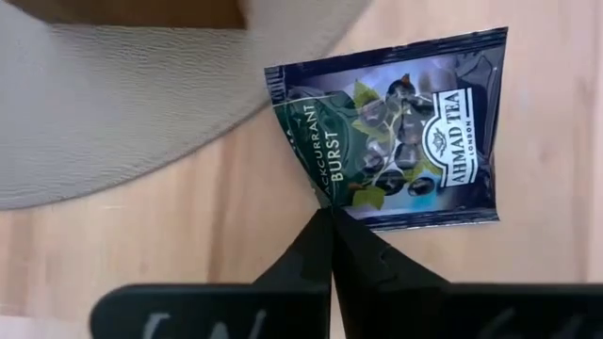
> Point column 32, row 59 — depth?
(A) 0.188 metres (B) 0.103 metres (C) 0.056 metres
B
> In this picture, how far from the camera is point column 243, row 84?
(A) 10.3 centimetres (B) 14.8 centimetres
A
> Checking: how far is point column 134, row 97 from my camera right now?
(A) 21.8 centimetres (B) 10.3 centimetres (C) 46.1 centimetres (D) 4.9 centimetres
B
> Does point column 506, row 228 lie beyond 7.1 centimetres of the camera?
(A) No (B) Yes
B
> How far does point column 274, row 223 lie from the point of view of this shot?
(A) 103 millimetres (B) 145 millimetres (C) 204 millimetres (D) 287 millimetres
A
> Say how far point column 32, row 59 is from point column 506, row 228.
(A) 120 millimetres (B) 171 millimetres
B
